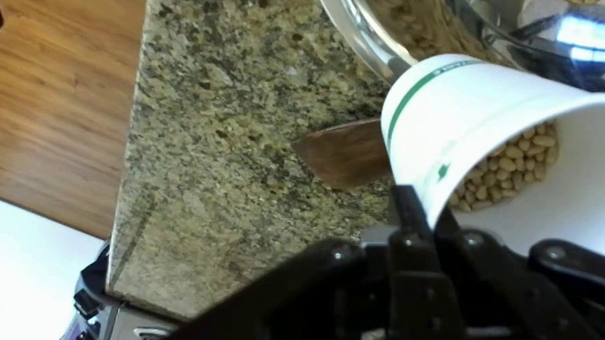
- Can you tell me which is farther away, the point at (x=469, y=192) or the spatula at (x=346, y=152)? Return JSON.
- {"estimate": "spatula at (x=346, y=152)"}
- I'd like the distance from the camera to the point at (x=439, y=192). Answer in metres. Return JSON.
- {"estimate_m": 0.142}
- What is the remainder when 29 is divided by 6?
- The remainder is 5.
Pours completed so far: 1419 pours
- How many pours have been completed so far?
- 1419 pours
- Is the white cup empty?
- No, it has beige pieces inside.
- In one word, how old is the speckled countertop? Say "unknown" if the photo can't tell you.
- Unknown
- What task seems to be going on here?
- The gripper seems to be handling a white cup of small beige pieces, perhaps to pour them into a metal bowl.
